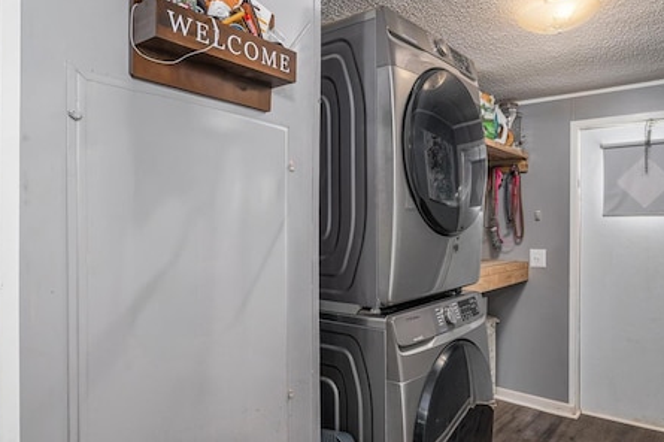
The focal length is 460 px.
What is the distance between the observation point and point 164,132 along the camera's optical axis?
1048 millimetres

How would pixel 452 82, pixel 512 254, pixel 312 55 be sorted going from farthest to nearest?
1. pixel 512 254
2. pixel 452 82
3. pixel 312 55

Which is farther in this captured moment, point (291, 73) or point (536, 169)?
point (536, 169)

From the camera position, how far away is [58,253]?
2.93ft

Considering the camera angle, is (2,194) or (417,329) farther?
(417,329)

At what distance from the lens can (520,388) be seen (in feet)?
10.8

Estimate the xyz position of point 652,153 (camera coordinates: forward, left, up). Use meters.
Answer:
(2.77, -2.06, 0.44)

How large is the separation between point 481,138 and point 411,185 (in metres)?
0.61

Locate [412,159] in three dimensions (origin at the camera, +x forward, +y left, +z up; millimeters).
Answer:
(1549, -276, 208)

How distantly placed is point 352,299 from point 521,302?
2.20m

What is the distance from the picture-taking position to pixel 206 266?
1123mm

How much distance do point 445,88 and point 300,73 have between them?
0.60m

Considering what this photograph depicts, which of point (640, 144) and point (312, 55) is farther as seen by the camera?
point (640, 144)

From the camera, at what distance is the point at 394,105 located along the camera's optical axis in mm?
1497

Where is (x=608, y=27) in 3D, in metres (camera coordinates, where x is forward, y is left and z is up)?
(2.06, -1.29, 0.90)

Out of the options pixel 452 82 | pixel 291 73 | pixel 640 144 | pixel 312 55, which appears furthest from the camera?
pixel 640 144

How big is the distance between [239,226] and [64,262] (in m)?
0.39

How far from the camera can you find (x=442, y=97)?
1688 millimetres

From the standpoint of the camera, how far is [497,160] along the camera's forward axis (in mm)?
3253

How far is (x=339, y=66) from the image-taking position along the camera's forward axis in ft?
5.31

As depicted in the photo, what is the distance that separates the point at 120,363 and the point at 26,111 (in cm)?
49

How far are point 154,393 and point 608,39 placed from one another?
8.05 feet

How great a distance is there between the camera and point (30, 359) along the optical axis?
856mm
